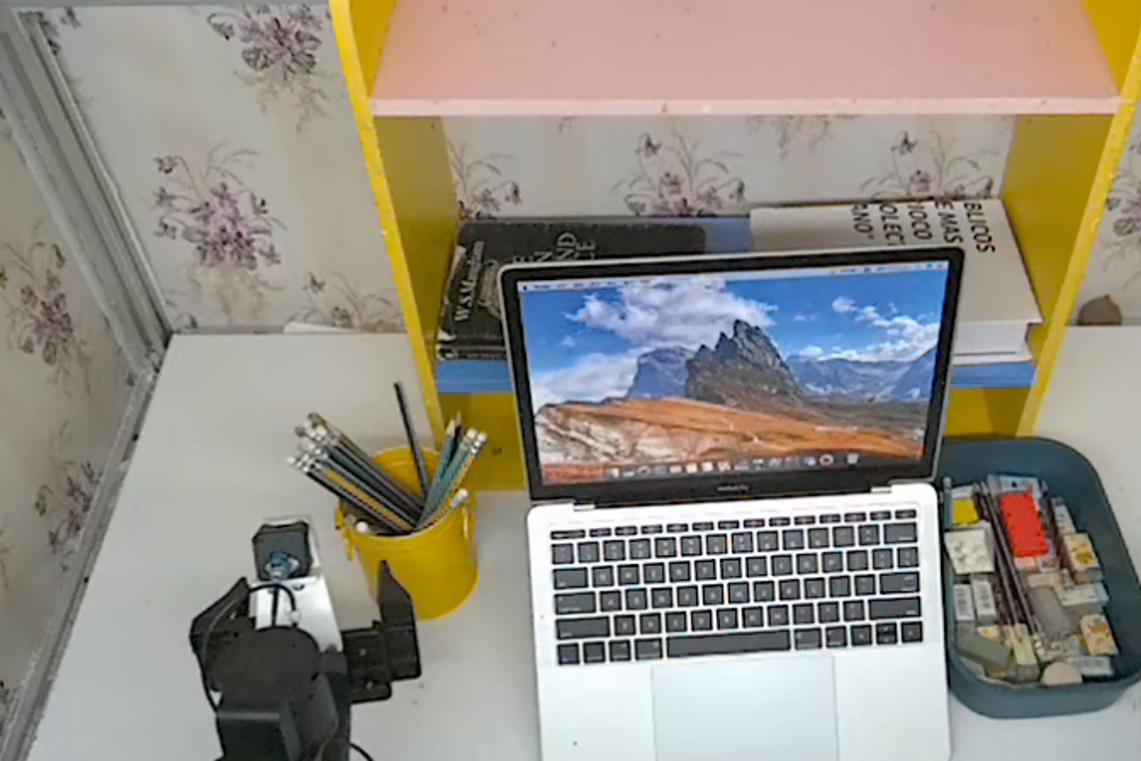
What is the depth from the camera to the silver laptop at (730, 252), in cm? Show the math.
Actual span ≈ 29.5 cm
Edges: (501, 262), (960, 243)
Span in the image = √((960 − 501)² + (262 − 243)²) = 459 px
Focal length ≈ 1240 px
Depth = focal length × actual span ÷ span in the image = 1240 × 29.5 ÷ 459 = 79.7 cm
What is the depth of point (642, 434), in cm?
87.5
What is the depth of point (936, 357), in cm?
85.0
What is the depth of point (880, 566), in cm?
92.6
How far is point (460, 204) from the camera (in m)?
1.170
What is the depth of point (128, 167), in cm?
113.0
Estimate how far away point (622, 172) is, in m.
1.149
